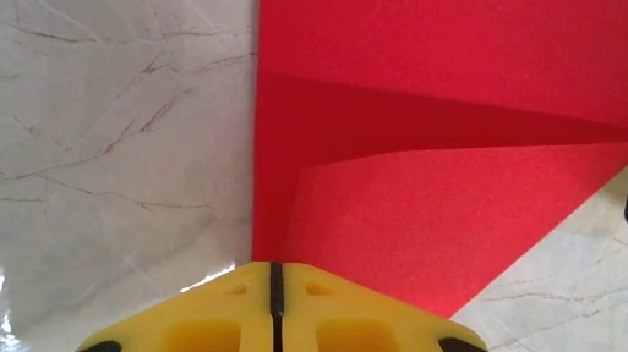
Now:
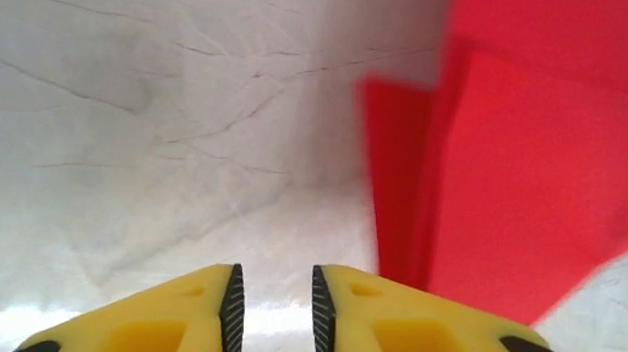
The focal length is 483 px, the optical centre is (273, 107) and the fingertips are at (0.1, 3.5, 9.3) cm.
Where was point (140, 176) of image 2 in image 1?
out of view
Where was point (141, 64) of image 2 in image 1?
out of view
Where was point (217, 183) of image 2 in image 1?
[99, 230]
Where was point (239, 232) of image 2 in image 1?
[138, 294]
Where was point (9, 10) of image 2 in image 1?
out of view
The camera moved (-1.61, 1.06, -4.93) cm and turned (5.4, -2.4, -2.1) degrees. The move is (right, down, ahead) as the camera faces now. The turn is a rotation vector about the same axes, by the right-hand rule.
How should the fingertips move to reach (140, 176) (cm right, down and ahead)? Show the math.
Match in image 1: out of view, so can't triangulate
Depth by eye ≈ 14.2 cm
Right of the camera = (x - centre x) * depth / focal length = (140 - 273) * 14.2 / 483 = -3.9 cm
Down from the camera = (y - centre y) * depth / focal length = (176 - 107) * 14.2 / 483 = 2.0 cm
Offset = (right, down, depth) - fingertips = (-3.9, 2.0, 14.2) - (0.1, 3.5, 9.3) = (-4.0, -1.5, 4.9) cm
Between the fingers? no
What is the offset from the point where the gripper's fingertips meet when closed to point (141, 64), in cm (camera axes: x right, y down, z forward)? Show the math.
Match in image 1: out of view, so can't triangulate
Depth by eye ≈ 14.0 cm
Right of the camera = (x - centre x) * depth / focal length = (141 - 273) * 14.0 / 483 = -3.8 cm
Down from the camera = (y - centre y) * depth / focal length = (64 - 107) * 14.0 / 483 = -1.2 cm
Offset = (right, down, depth) - fingertips = (-3.8, -1.2, 14.0) - (0.1, 3.5, 9.3) = (-3.9, -4.7, 4.7) cm
Between the fingers? no
